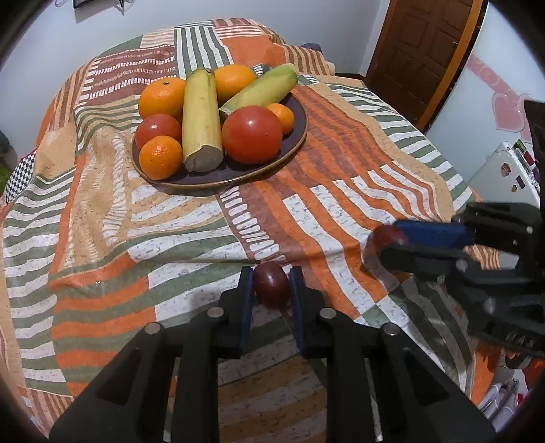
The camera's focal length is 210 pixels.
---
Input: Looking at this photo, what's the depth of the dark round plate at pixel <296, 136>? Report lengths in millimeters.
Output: Close to 180 mm.
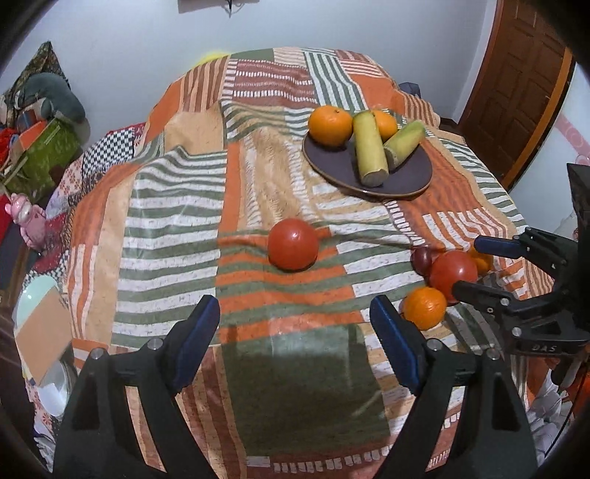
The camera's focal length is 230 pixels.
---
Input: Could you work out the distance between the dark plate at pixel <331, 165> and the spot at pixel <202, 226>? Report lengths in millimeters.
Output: Around 176 mm.
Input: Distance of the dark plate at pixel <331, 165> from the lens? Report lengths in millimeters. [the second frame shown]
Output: Maybe 282 mm.
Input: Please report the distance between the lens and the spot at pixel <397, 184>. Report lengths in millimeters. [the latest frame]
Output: Roughly 266 mm.
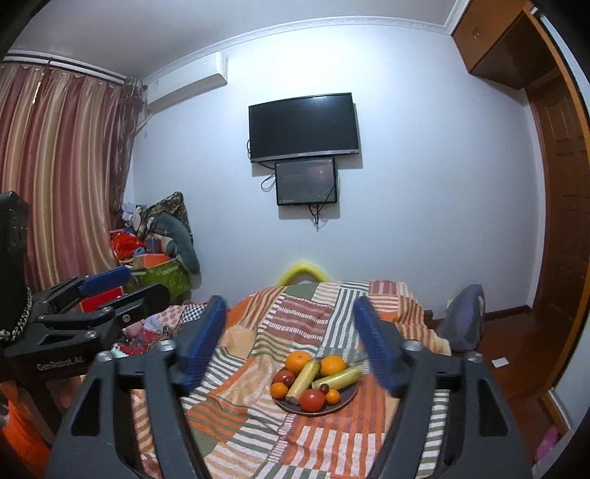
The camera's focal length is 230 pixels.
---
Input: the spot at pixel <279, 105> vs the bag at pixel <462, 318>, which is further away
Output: The spot at pixel <279, 105> is further.
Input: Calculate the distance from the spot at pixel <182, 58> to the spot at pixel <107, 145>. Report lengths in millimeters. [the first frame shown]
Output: Estimated: 257 mm.
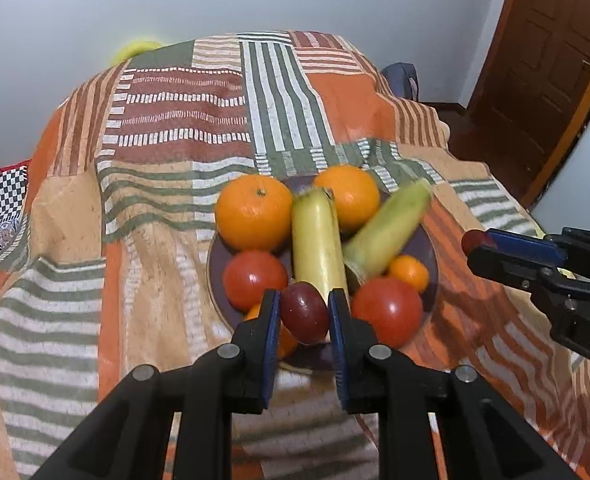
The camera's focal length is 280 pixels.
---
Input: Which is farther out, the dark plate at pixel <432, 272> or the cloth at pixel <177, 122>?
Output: Probably the cloth.
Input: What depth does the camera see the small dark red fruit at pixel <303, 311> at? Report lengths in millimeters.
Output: It's about 110 mm away.
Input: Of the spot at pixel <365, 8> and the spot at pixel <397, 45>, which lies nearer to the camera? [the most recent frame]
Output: The spot at pixel <365, 8> is nearer.
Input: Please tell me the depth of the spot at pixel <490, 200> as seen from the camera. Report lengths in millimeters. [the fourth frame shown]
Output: 311 mm or so.
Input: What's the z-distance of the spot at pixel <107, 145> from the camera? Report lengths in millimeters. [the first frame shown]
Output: Roughly 173 mm.
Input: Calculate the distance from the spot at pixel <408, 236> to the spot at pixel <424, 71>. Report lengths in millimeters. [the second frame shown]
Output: 1824 mm
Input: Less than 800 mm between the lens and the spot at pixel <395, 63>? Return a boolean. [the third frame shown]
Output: false
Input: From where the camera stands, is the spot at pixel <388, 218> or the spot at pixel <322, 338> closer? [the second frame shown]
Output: The spot at pixel <322, 338>, I think.
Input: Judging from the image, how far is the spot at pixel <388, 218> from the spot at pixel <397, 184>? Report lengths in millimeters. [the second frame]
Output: Just about 65 mm.
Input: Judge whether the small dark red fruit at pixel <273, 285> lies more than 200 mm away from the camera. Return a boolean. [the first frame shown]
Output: false
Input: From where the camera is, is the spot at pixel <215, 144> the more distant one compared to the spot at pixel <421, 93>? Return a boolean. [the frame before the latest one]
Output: true
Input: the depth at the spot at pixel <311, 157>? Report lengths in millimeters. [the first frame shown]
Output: About 183 mm from the camera.
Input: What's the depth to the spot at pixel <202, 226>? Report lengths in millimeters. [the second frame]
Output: Approximately 224 mm.
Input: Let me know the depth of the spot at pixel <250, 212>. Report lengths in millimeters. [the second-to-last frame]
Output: About 1601 mm.
